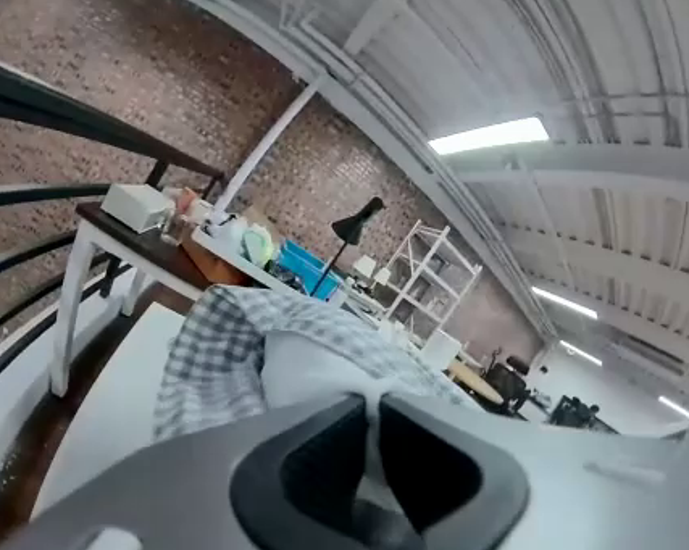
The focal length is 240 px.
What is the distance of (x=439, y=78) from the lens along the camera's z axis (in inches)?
75.14

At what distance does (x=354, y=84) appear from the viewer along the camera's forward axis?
2.229 metres

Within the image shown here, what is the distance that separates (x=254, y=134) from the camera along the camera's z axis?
244.1 centimetres

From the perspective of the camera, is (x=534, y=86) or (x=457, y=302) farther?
(x=457, y=302)

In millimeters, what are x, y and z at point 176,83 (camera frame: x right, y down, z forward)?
(-1876, -2080, 1985)

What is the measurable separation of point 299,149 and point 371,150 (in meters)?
0.922

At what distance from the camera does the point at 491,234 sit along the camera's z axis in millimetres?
3435

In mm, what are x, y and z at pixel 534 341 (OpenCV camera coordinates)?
(4965, 1771, 5227)

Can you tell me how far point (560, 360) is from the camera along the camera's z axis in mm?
4043

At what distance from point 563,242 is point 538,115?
2.472m

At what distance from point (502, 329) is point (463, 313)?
4.889ft

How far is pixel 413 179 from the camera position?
313.9cm

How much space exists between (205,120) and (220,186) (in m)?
0.759

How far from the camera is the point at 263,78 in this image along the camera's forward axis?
2.267 metres

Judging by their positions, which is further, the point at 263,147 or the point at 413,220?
the point at 413,220

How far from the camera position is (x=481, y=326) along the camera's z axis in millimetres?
4441

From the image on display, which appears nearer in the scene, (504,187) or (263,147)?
(263,147)

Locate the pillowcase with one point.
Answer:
(220, 334)
